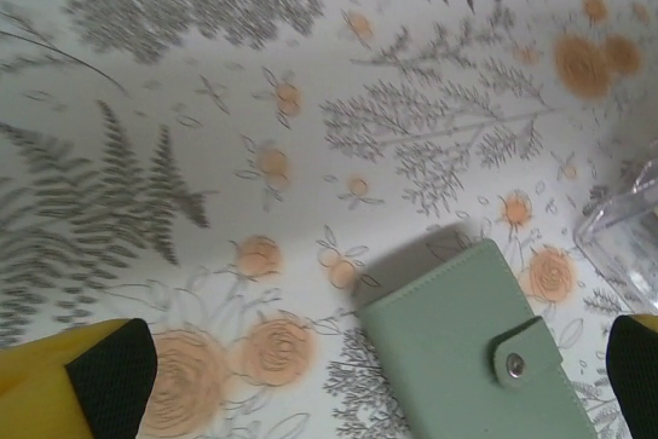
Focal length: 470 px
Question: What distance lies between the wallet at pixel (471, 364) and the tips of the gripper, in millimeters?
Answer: 123mm

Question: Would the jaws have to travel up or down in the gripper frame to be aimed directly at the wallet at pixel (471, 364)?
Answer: down

